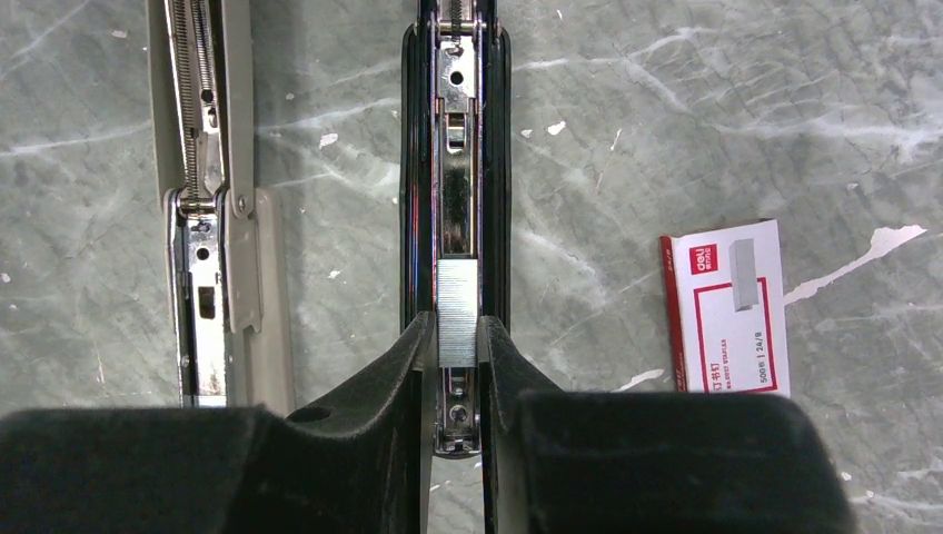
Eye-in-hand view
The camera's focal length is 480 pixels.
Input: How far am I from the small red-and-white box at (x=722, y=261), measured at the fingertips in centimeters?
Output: I'd put it at 9.7 centimeters.
